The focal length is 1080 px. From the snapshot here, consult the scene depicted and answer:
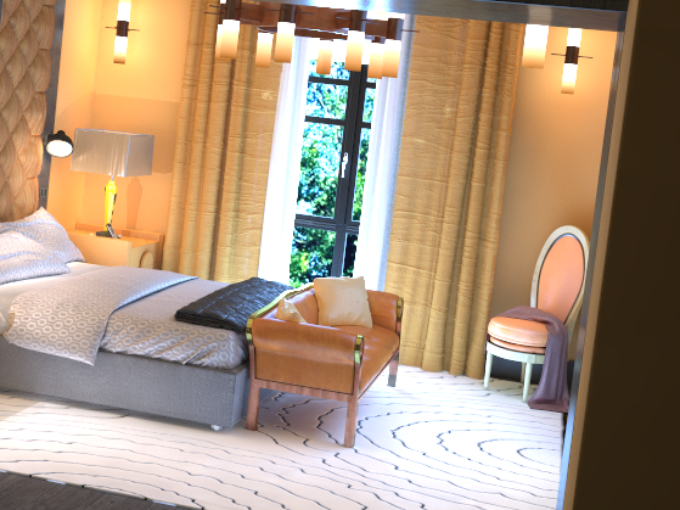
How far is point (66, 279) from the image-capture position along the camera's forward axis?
6346 mm

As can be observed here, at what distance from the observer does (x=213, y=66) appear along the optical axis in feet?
25.6

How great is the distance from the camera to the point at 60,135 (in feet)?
24.1

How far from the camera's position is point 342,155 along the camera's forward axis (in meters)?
8.11

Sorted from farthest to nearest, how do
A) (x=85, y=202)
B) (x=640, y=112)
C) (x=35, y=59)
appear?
(x=85, y=202) > (x=35, y=59) > (x=640, y=112)

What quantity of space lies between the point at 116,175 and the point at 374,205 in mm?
1841

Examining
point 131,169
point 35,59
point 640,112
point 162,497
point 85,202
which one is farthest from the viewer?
point 85,202

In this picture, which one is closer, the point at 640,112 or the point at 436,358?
the point at 640,112

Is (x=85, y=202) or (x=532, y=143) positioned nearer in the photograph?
(x=532, y=143)

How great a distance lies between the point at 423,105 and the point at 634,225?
481 centimetres

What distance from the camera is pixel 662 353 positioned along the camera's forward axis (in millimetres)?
2857

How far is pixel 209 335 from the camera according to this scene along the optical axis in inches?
221

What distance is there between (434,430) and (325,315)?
105cm

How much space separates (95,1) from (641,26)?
5.99m

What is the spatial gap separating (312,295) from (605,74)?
2571 millimetres

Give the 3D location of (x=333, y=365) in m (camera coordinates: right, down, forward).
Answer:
(-0.03, 0.57, 5.63)

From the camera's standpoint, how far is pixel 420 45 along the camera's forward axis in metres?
7.51

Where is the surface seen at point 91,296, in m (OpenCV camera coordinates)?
(-1.37, 0.23, 5.94)

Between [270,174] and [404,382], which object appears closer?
[404,382]

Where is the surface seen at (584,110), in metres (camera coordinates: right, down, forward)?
(1.69, -1.00, 7.48)

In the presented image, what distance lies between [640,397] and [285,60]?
3071mm

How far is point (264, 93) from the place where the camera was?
7.76 meters

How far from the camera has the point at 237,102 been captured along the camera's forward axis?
25.5ft
